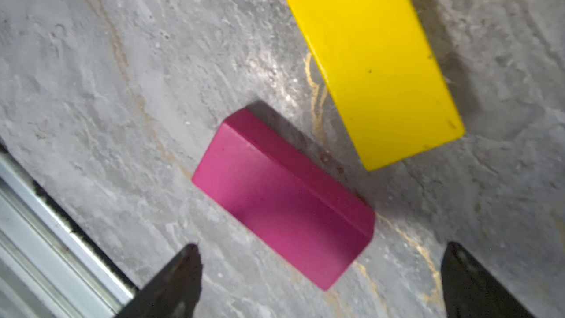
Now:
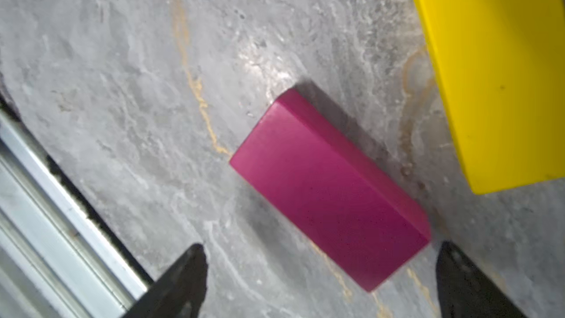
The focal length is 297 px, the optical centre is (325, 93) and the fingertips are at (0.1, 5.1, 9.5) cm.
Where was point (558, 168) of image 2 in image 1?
[433, 138]
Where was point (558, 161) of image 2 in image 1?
[431, 131]
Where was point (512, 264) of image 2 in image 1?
[433, 235]
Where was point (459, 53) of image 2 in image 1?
[330, 45]
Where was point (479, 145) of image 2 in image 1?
[362, 125]
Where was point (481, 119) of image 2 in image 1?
[359, 102]
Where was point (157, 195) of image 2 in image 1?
[125, 205]
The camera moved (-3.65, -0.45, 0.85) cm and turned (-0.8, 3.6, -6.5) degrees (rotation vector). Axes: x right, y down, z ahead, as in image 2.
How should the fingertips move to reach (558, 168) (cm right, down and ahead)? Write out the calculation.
In image 1: (433, 138)
Lens distortion: small
With the camera's turn undone = (433, 138) rotated by (0.8, -3.6, 6.5) degrees = (407, 144)
Shift in x = 407 - 558 = -151 px
Pixels from centre = 407 - 325 = 82 px
Depth = (focal length * move right - pixels from centre * move ahead) / shift = (297 * (-3.65) - 82 * 0.85) / (-151) = (-1084.05 - 69.7) / (-151) = -1153.75 / (-151) = 7.6 cm
Right of the camera = (x - centre x) * depth / focal length = (558 - 325) * 7.6 / 297 = 6.0 cm
Down from the camera = (y - centre y) * depth / focal length = (168 - 93) * 7.6 / 297 = 1.9 cm
Offset = (right, down, depth) - fingertips = (6.0, 1.9, 7.6) - (0.1, 5.1, 9.5) = (5.9, -3.2, -1.9) cm
Is that point where the fingertips would close? no
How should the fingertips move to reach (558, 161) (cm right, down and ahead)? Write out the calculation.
In image 1: (431, 131)
Lens distortion: small
With the camera's turn undone = (431, 131) rotated by (0.8, -3.6, 6.5) degrees = (406, 137)
Shift in x = 406 - 558 = -152 px
Pixels from centre = 406 - 325 = 81 px
Depth = (focal length * move right - pixels from centre * move ahead) / shift = (297 * (-3.65) - 81 * 0.85) / (-152) = (-1084.05 - 68.85) / (-152) = -1152.9 / (-152) = 7.6 cm
Right of the camera = (x - centre x) * depth / focal length = (558 - 325) * 7.6 / 297 = 6.0 cm
Down from the camera = (y - centre y) * depth / focal length = (161 - 93) * 7.6 / 297 = 1.7 cm
Offset = (right, down, depth) - fingertips = (6.0, 1.7, 7.6) - (0.1, 5.1, 9.5) = (5.9, -3.4, -1.9) cm
Is that point where the fingertips would close? no
